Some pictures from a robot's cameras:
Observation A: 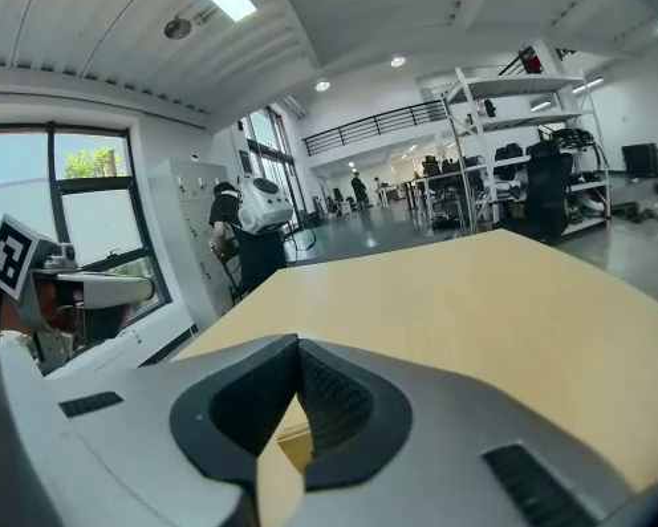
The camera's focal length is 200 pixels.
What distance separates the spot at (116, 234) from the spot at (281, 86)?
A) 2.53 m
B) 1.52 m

A

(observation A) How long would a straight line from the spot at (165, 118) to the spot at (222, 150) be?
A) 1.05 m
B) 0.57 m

A

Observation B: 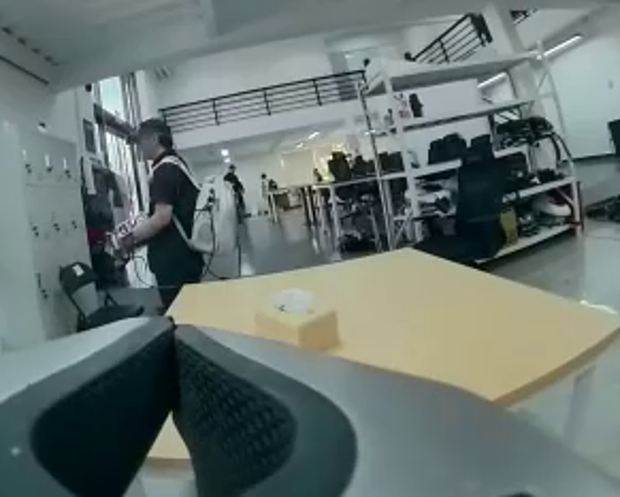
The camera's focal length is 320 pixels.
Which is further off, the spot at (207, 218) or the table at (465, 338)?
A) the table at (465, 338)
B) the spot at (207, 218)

B

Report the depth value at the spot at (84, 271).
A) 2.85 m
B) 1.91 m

B

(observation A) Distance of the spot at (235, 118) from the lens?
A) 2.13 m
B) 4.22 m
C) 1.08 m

A

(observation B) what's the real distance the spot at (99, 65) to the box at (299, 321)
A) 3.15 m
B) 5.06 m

A

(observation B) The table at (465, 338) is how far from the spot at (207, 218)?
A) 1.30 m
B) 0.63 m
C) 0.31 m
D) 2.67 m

A

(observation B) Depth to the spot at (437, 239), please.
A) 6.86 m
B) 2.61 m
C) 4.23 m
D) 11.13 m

B

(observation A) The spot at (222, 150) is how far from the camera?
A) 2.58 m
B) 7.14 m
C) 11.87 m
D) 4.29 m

A

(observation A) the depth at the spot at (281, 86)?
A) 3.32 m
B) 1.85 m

B

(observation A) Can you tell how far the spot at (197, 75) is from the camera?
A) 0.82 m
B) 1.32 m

B

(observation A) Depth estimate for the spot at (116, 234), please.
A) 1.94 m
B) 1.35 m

B

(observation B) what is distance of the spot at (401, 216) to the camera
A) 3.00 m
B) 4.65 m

A

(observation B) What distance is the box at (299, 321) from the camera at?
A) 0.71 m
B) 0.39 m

A

